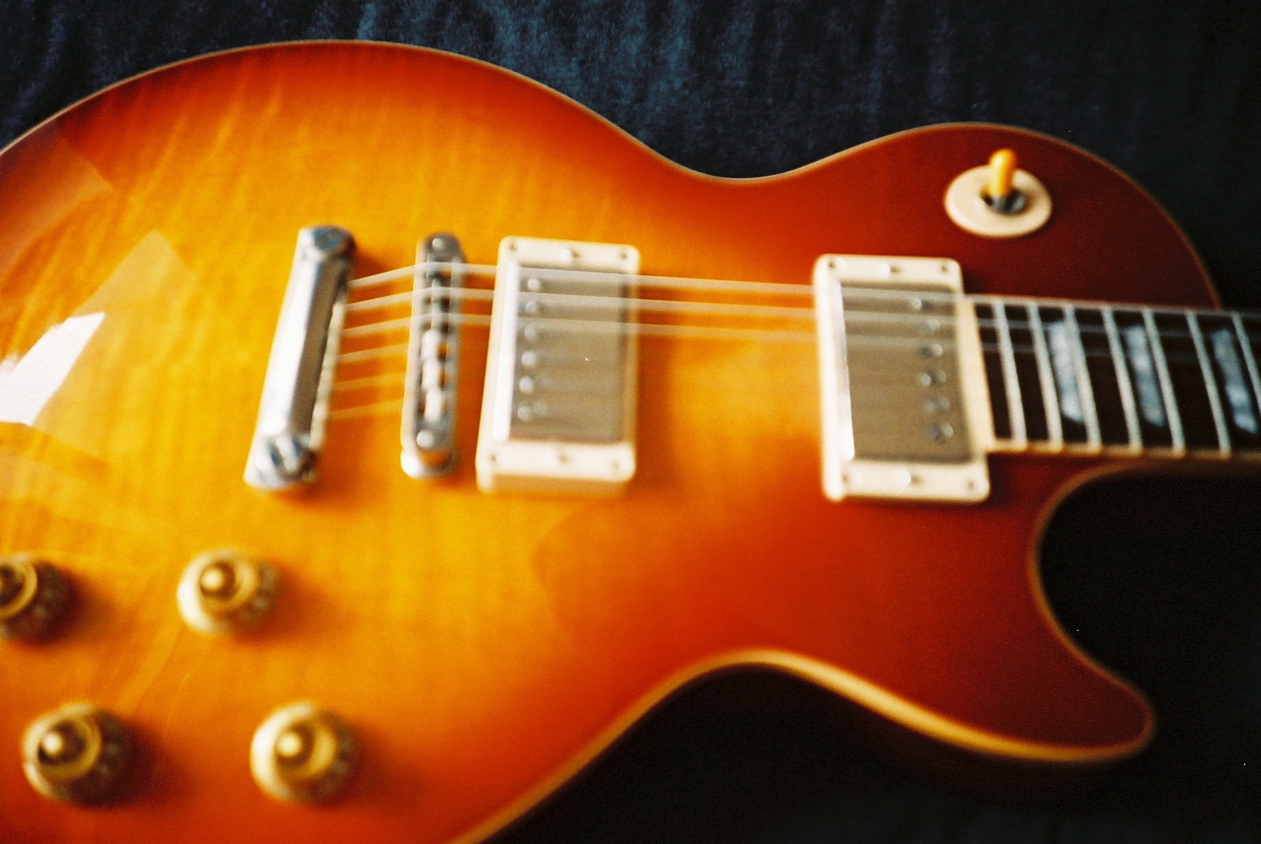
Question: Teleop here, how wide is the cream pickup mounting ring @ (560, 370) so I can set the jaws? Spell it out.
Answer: Five centimetres

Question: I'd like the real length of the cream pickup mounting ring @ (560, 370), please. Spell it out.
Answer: Nine centimetres

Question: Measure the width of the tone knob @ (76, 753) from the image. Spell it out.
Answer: Three centimetres

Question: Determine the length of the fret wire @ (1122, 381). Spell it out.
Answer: Five centimetres

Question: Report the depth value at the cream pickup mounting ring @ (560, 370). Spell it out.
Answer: Thirty-five centimetres

